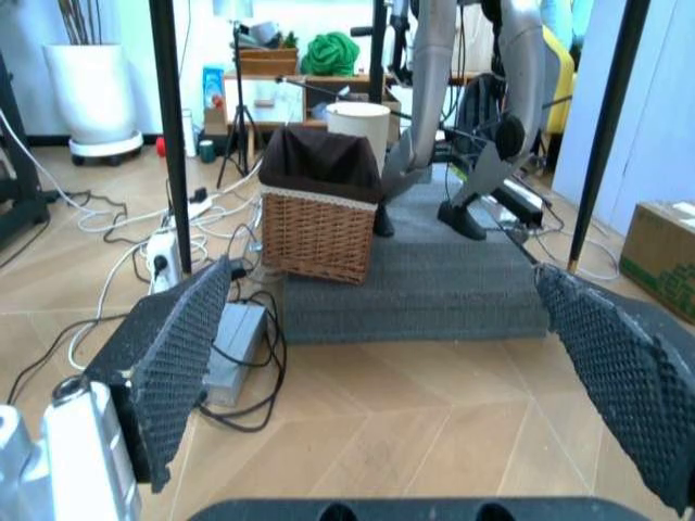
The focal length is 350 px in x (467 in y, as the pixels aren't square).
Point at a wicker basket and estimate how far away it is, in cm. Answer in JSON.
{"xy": [317, 233], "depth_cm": 94.3}
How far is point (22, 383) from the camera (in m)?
0.859
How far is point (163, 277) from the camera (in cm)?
105.3
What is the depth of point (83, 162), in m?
2.156
